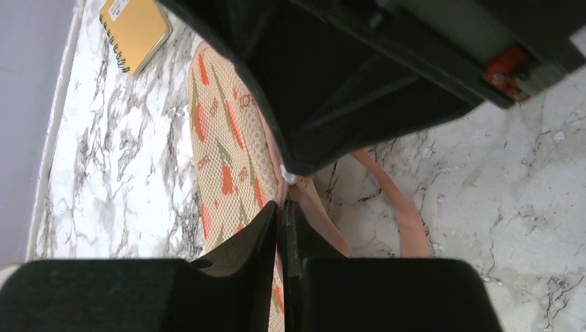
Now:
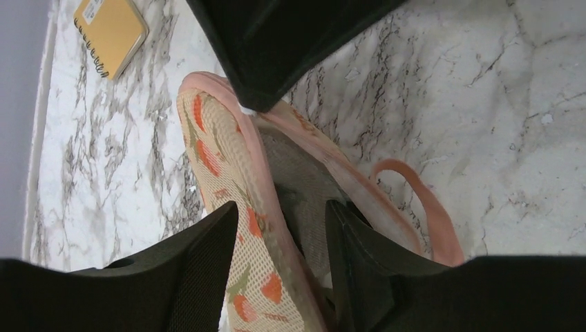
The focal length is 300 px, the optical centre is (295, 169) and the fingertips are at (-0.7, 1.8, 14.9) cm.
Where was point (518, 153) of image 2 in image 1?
[530, 167]
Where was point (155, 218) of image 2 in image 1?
[165, 213]
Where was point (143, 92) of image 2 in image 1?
[162, 89]
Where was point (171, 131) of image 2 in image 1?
[187, 128]
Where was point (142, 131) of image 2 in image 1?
[158, 127]
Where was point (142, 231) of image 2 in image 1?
[151, 224]
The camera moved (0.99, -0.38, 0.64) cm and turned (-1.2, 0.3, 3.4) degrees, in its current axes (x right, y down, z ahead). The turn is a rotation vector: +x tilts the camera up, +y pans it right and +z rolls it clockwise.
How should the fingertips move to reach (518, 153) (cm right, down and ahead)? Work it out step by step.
In image 1: (530, 167)
Lens distortion: small
Corrected for the turn = (530, 167) rotated by (1.2, -0.3, -3.4) degrees = (527, 147)
Disparity in x = 527 - 518 = 9 px, too small to triangulate
Estimated depth ≈ 18.1 cm
Right of the camera = (x - centre x) · depth / focal length = (518 - 295) · 18.1 / 300 = 13.5 cm
Down from the camera = (y - centre y) · depth / focal length = (153 - 169) · 18.1 / 300 = -1.0 cm
From the fingertips = (right, down, depth) - fingertips = (13.5, -1.0, 18.1) - (-0.7, 1.8, 14.9) = (14.2, -2.8, 3.2) cm
Between the fingers? no
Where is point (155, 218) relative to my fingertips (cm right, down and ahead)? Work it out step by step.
In image 1: (165, 213)
Lens distortion: small
Corrected for the turn = (165, 213) rotated by (1.2, -0.3, -3.4) degrees = (166, 214)
Disparity in x = 166 - 155 = 11 px
Pixels from centre = 166 - 295 = -129 px
Depth = (focal length · move right - pixels from centre · move ahead) / disparity = (300 · 0.99 - (-129) · 0.64) / 11 = (297 - (-82.56)) / 11 = 379.56 / 11 = 34.5 cm
Right of the camera ≈ -16.3 cm
Down from the camera ≈ 5.7 cm
From the fingertips = (right, down, depth) - fingertips = (-16.3, 5.7, 34.5) - (-0.7, 1.8, 14.9) = (-15.6, 3.9, 19.6) cm
Between the fingers? no
